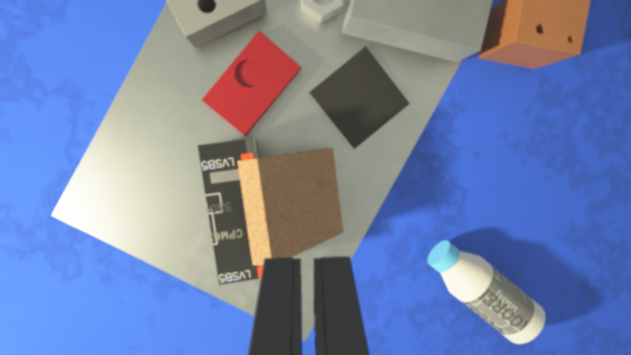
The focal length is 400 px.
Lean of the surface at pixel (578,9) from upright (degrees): 90
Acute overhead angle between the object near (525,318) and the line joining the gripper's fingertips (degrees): 40
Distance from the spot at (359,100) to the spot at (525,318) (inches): 11
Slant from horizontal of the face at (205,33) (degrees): 89
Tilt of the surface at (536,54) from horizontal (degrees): 90
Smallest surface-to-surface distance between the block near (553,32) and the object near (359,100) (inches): 3
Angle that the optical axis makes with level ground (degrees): 84
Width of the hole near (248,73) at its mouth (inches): 1
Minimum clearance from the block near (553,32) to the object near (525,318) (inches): 7
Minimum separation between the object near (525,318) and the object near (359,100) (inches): 5
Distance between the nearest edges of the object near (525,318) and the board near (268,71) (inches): 9
